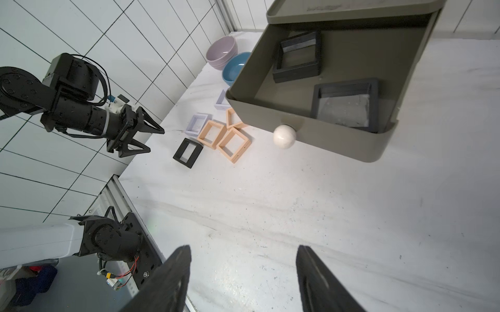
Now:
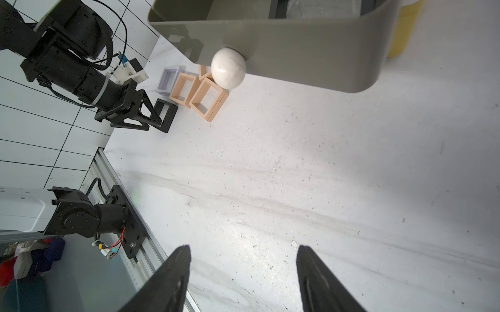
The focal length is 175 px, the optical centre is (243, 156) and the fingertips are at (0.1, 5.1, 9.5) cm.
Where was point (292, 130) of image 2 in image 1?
[307, 178]
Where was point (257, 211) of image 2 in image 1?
[277, 245]
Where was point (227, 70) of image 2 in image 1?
[286, 138]
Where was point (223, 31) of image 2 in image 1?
[282, 116]
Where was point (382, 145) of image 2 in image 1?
[380, 196]
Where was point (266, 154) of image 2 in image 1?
[285, 195]
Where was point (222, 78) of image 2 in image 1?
[282, 143]
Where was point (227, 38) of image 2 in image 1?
[285, 119]
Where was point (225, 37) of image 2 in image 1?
[283, 118]
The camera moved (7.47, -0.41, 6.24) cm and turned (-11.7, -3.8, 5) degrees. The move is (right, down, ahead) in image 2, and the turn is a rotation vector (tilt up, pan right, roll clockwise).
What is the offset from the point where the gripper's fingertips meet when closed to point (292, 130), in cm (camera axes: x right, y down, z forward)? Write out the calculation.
Same point in image 1: (307, 178)
Lens distortion: small
Corrected for the turn = (307, 178) rotated by (11.7, 3.8, -5) degrees = (321, 136)
Parallax in x = 321 - 292 = 29 px
Pixels from centre = 321 - 243 = 78 px
Depth = (focal length * move right - pixels from centre * move ahead) / parallax = (175 * 7.47 - 78 * 6.24) / 29 = (1307.25 - 486.72) / 29 = 820.53 / 29 = 28.3 cm
Right of the camera: about 8.0 cm
Down from the camera: about -3.9 cm
Offset = (right, down, depth) - fingertips = (8.0, -3.9, 28.3) - (0.1, 5.1, 9.5) = (7.9, -9.0, 18.8) cm
Is that point where the fingertips would close? no
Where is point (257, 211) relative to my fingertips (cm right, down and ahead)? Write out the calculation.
Same point in image 1: (277, 245)
Lens distortion: small
Corrected for the turn = (277, 245) rotated by (11.7, 3.8, -5) degrees = (292, 201)
Parallax in x = 292 - 257 = 35 px
Pixels from centre = 292 - 243 = 49 px
Depth = (focal length * move right - pixels from centre * move ahead) / parallax = (175 * 7.47 - 49 * 6.24) / 35 = (1307.25 - 305.76) / 35 = 1001.49 / 35 = 28.6 cm
Right of the camera: about 2.3 cm
Down from the camera: about 8.5 cm
Offset = (right, down, depth) - fingertips = (2.3, 8.5, 28.6) - (0.1, 5.1, 9.5) = (2.2, 3.4, 19.1) cm
Is that point where the fingertips would close? no
